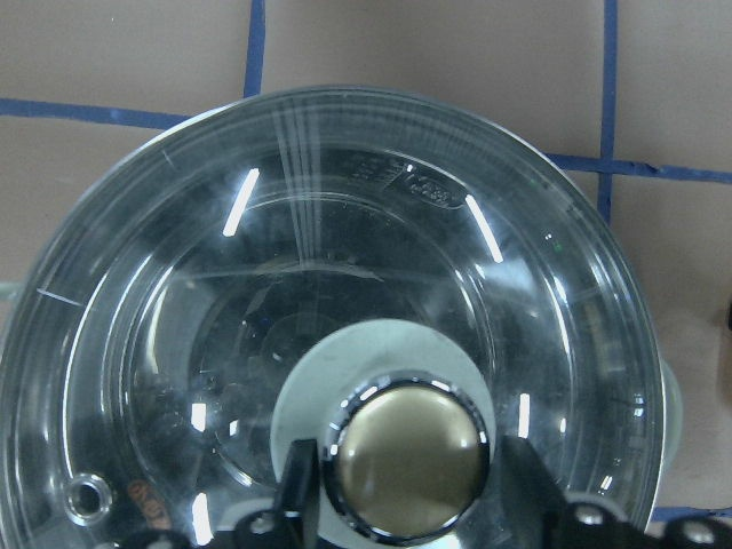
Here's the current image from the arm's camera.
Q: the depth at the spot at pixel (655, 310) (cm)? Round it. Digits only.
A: 36
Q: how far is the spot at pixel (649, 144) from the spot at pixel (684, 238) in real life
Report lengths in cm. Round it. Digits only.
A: 7
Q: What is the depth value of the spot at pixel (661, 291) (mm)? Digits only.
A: 365
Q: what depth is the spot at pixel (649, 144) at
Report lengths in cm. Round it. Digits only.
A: 37
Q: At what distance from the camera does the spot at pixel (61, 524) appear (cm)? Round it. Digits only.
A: 18
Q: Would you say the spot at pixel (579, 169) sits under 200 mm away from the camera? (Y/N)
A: N
